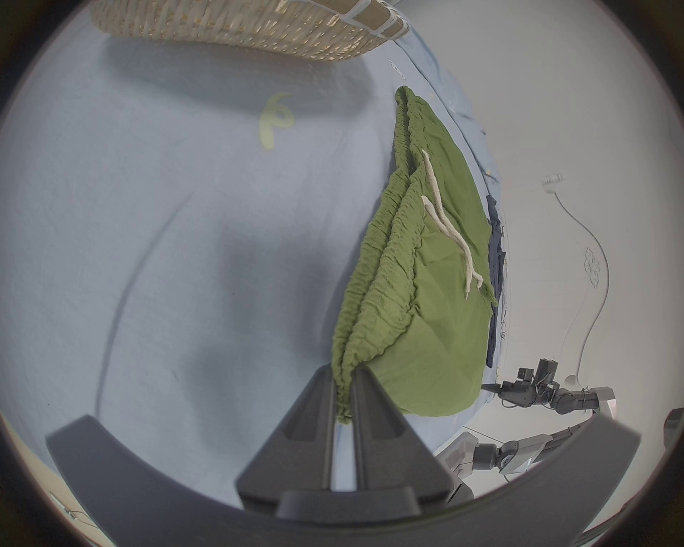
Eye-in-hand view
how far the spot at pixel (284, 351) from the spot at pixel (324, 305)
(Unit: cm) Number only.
3.4
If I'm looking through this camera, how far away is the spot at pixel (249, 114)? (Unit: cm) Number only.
7.8
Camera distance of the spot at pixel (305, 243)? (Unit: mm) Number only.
100
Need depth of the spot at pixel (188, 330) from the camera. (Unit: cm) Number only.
6.0
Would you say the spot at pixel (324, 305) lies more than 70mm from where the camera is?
Yep
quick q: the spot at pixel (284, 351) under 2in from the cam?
Nope
